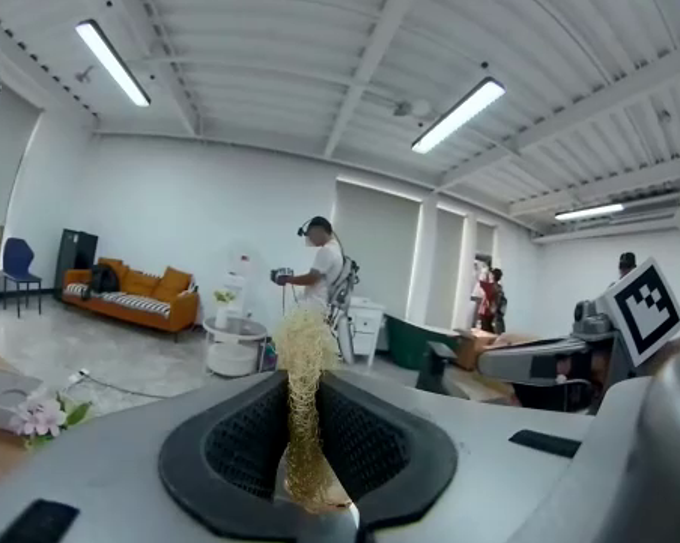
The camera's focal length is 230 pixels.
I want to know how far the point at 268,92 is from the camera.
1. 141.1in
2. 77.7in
2
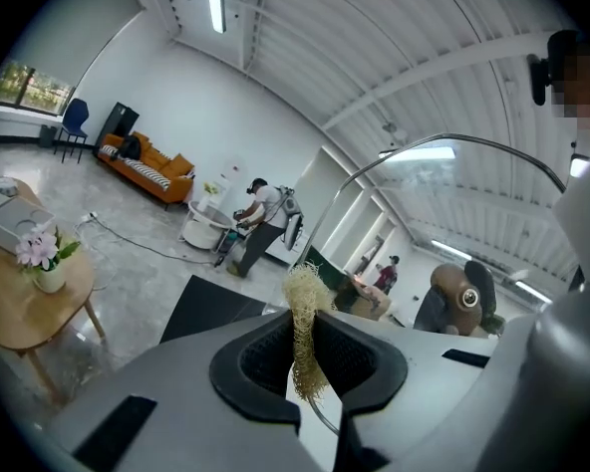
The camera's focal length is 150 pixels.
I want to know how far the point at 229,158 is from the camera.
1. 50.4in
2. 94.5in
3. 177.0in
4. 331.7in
2
